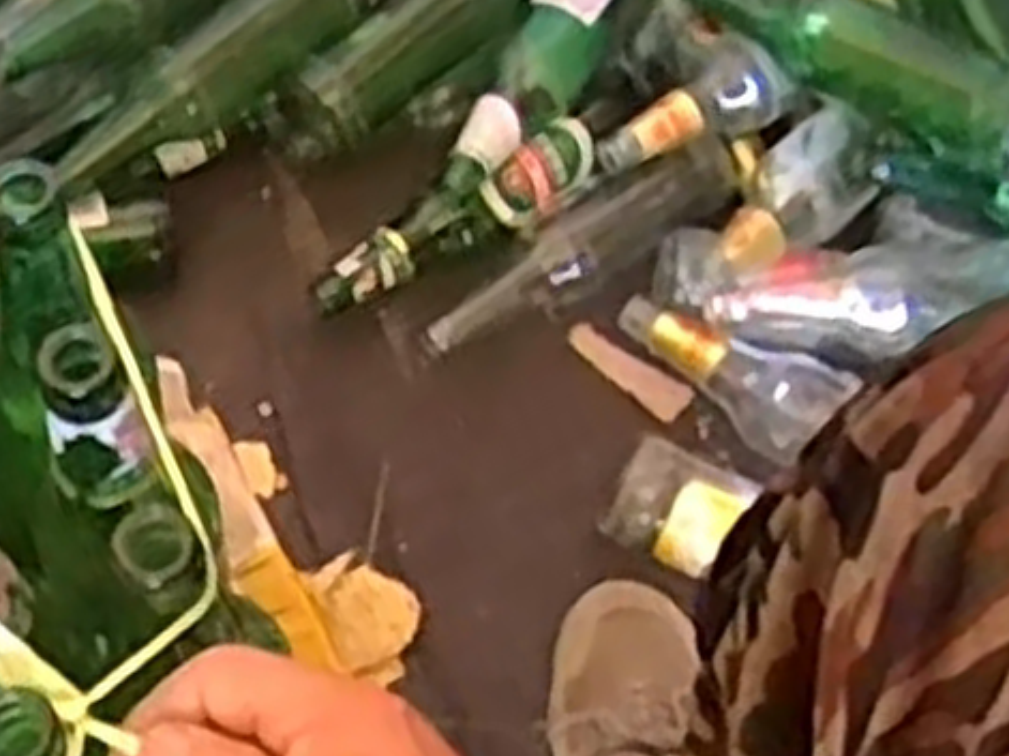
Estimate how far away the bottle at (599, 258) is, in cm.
113.5
